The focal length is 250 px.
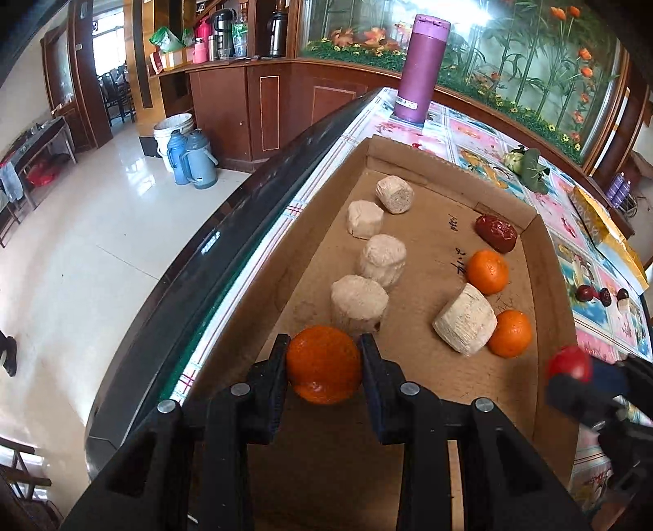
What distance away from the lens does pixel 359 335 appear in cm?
12.4

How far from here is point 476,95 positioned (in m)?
0.84

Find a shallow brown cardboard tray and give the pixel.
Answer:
[546,311]

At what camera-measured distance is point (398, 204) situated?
19.2 centimetres

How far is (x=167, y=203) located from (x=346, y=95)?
1.19 meters

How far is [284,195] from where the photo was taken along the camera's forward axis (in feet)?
0.67

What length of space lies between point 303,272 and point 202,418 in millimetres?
107

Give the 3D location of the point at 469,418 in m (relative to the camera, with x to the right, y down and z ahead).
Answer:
(0.046, 0.046, 0.061)

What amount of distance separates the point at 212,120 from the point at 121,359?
1.56 m

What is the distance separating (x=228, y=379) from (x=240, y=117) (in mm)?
1463

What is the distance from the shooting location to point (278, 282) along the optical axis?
13.0cm

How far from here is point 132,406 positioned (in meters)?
0.09

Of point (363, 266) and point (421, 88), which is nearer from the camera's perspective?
point (363, 266)

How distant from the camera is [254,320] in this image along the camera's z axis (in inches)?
4.52

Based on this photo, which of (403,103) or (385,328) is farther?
(403,103)

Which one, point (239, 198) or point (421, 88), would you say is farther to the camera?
point (421, 88)

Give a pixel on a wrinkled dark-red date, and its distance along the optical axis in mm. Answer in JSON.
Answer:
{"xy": [496, 234], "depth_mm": 182}

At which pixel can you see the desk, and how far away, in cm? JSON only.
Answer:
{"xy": [228, 244], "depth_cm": 16.8}

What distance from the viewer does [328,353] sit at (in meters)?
0.10

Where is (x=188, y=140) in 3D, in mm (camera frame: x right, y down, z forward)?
(-782, -767, 1127)
